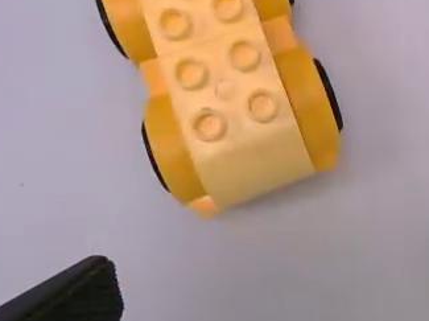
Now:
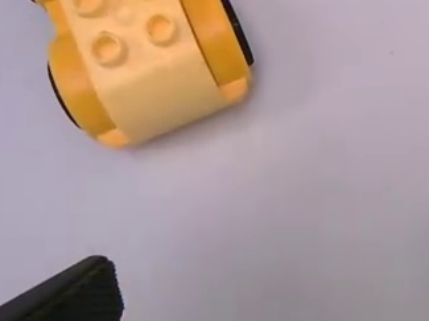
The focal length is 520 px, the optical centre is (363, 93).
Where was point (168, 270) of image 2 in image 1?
out of view
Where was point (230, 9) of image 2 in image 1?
[324, 76]
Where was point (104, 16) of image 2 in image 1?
[205, 89]
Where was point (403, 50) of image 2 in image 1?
out of view
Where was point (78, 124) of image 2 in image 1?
[168, 189]
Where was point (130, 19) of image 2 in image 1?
[230, 93]
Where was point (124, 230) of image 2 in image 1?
[205, 290]
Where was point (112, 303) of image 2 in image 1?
on the gripper
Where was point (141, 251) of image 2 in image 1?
[222, 313]
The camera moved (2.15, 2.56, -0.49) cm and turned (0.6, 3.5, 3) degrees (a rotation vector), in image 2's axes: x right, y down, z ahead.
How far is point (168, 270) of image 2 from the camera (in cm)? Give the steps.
Same point in image 1: out of view, so can't triangulate
Depth ≈ 17.9 cm
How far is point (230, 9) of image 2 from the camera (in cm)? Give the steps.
Same point in image 1: (324, 76)
Lens distortion: small
With the camera's turn undone = (324, 76) rotated by (-0.6, -3.5, -3) degrees = (291, 84)
Parallax in y = 84 - 9 = 75 px
Pixels from centre = 84 - 93 = -9 px
Depth = (focal length · move down - pixels from centre · move ahead) / parallax = (520 · 2.56 - (-9) · (-0.49)) / 75 = (1331.2 - 4.41) / 75 = 1326.79 / 75 = 17.7 cm
